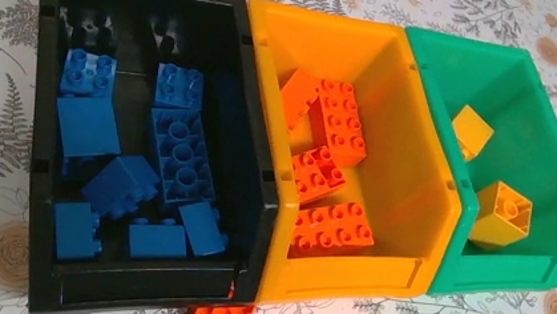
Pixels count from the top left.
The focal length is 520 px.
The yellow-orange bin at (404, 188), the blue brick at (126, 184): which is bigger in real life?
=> The yellow-orange bin.
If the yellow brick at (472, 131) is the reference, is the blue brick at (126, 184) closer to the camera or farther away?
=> Closer.
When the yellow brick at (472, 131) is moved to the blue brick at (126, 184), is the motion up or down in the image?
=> Down.
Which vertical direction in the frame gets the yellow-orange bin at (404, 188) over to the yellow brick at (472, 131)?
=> Up.
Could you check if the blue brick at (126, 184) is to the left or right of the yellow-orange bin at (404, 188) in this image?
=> Left.
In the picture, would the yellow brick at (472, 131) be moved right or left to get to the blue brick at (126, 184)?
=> Left.
